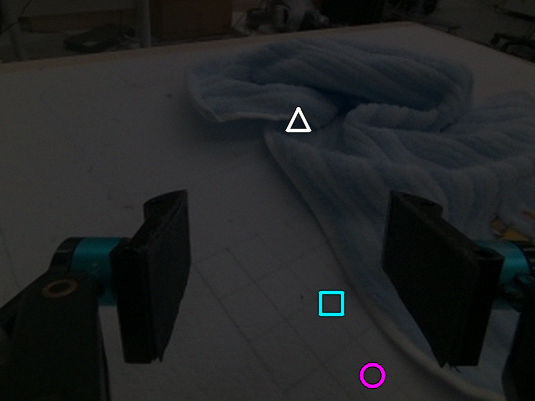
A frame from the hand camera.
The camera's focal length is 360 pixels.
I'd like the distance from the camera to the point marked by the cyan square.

I'd estimate 7in.

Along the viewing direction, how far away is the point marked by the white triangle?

Approximately 11in.

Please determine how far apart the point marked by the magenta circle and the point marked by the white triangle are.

7in or so.

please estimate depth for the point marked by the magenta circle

Maybe 6in.

